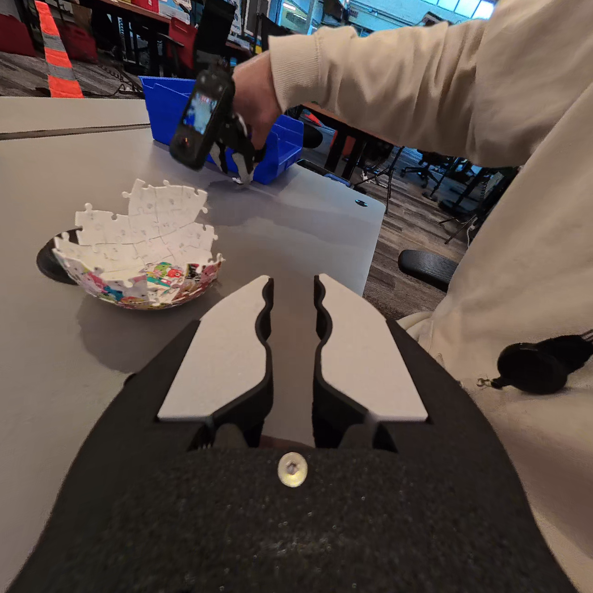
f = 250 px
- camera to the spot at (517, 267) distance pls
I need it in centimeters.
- The camera is 23.5 cm from the spot at (517, 267).
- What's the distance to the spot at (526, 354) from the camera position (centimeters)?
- That's 17.4 cm.
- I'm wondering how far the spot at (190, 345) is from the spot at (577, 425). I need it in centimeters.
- About 23.0 cm.
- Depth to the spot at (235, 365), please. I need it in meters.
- It's roughly 0.075 m from the lens.
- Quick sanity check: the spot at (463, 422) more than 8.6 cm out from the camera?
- No.
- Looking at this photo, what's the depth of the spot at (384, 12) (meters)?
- I'd say 4.960 m.
